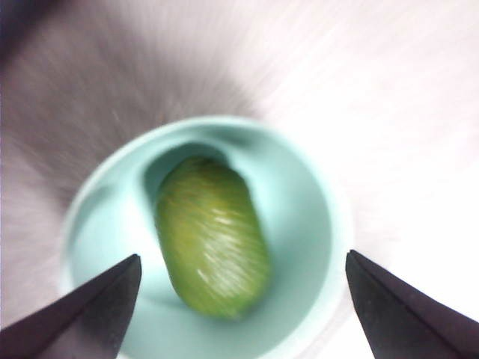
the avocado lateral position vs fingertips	15mm to the left
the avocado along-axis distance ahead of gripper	24mm
